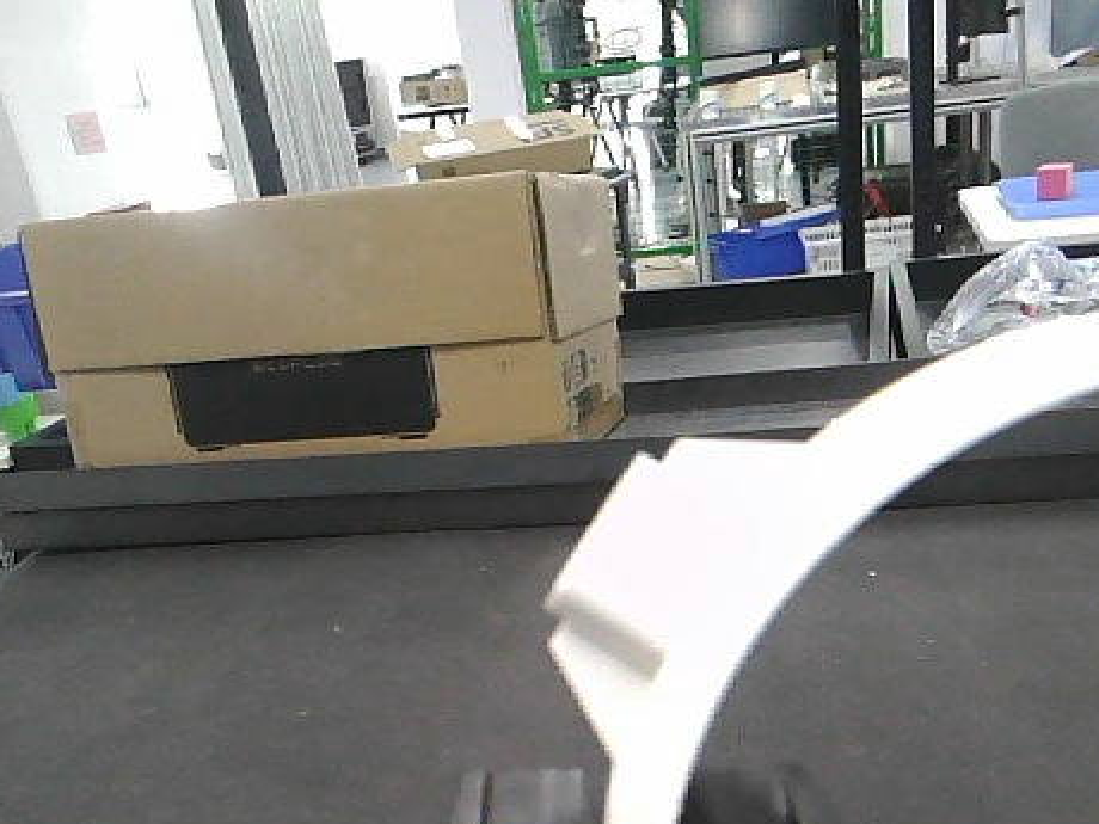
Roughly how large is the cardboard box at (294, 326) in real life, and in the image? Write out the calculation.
True span: about 50.4 cm
Opposite edges: (45, 347), (617, 299)
Apparent span = sqrt((617 - 45)^2 + (347 - 299)^2) = 574 px
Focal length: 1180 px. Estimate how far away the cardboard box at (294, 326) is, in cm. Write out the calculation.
Distance = focal length * true span / apparent span = 1180 * 50.4 / 574 = 103.6 cm
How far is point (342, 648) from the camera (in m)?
0.855
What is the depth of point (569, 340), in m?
1.002
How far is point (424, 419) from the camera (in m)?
1.006
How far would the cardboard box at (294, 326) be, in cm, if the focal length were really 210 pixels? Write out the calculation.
Distance = focal length * true span / apparent span = 210 * 50.4 / 574 = 18.4 cm
